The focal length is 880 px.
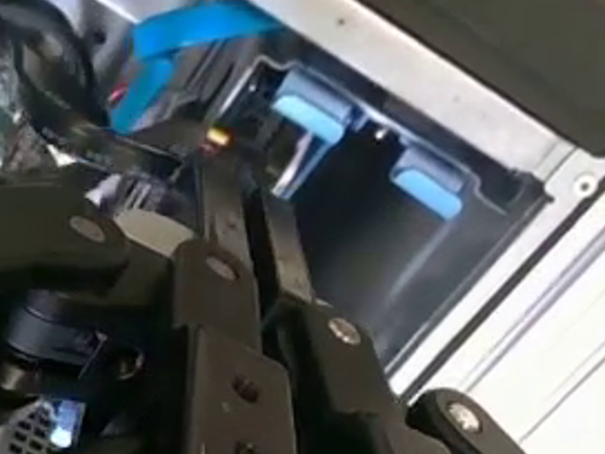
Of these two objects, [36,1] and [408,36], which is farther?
[36,1]

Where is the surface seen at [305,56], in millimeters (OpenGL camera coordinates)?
(0, 36, -192)

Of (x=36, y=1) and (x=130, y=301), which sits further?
(x=36, y=1)

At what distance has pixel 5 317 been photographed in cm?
10.5

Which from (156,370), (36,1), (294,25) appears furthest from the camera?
(36,1)

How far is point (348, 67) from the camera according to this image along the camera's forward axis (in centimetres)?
19.3

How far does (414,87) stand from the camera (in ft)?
0.59

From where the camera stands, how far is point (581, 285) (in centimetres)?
38.8

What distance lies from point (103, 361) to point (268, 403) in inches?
1.14

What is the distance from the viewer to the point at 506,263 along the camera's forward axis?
202mm

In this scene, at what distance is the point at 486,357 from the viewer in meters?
0.40

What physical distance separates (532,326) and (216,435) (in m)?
0.33

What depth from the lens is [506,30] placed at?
0.17 m

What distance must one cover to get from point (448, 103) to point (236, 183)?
0.154 feet

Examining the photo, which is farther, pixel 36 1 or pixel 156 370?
pixel 36 1

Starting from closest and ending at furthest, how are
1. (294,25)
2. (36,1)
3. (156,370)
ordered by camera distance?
1. (156,370)
2. (294,25)
3. (36,1)

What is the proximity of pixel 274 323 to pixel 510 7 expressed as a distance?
0.08 m

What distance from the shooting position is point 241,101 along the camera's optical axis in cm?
19.8

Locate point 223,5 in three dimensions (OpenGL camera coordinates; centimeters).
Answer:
(-1.6, 4.5, -17.8)

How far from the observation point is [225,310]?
0.378ft

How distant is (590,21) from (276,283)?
8.4 centimetres

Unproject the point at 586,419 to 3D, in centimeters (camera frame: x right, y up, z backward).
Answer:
(12.9, -8.8, -41.7)
